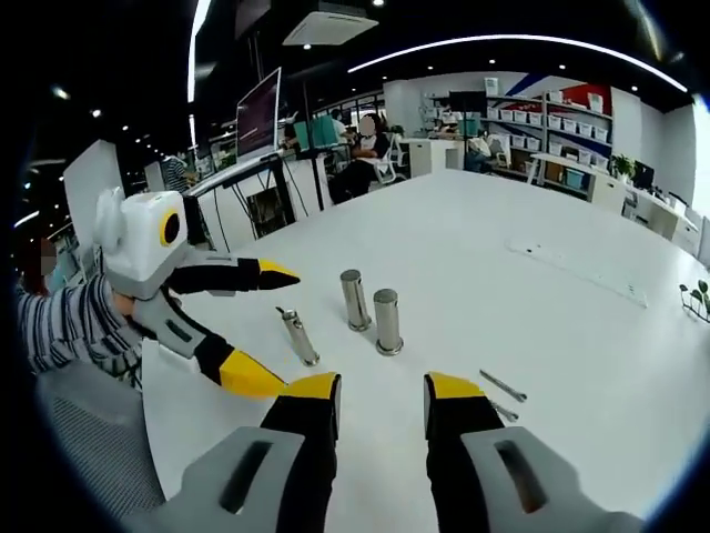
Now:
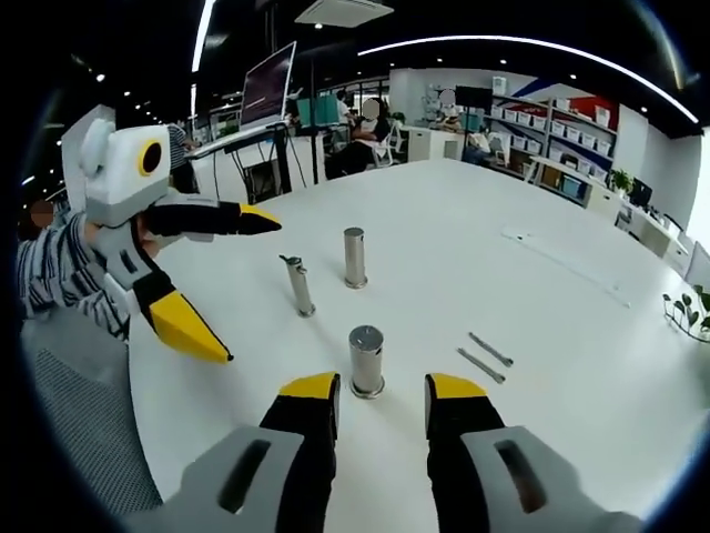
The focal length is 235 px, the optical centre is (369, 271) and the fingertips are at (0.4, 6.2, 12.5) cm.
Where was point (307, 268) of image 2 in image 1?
[303, 321]
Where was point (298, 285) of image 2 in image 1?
[298, 339]
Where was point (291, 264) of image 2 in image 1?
[287, 319]
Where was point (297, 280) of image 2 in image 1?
[296, 334]
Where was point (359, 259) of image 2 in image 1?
[359, 302]
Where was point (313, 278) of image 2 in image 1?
[315, 321]
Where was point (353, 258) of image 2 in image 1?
[352, 302]
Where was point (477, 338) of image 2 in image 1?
[488, 375]
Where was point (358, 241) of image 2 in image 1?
[356, 285]
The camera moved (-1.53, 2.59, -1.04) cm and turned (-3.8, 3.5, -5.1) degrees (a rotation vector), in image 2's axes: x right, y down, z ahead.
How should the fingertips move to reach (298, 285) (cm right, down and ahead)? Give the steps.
In image 1: (298, 339)
Lens distortion: too large to triangulate
Estimated depth ≈ 20.2 cm
Right of the camera ≈ -6.3 cm
Down from the camera ≈ 1.3 cm
Offset = (right, down, depth) − fingertips = (-6.3, 1.3, 20.2) − (0.4, 6.2, 12.5) = (-6.7, -4.9, 7.7) cm
Would closing now pinch that exact spot? no
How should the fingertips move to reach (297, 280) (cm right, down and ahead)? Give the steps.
In image 1: (296, 334)
Lens distortion: too large to triangulate
Estimated depth ≈ 19.8 cm
Right of the camera ≈ -6.3 cm
Down from the camera ≈ 0.8 cm
Offset = (right, down, depth) − fingertips = (-6.3, 0.8, 19.8) − (0.4, 6.2, 12.5) = (-6.7, -5.4, 7.3) cm
Would closing now pinch that exact spot? no
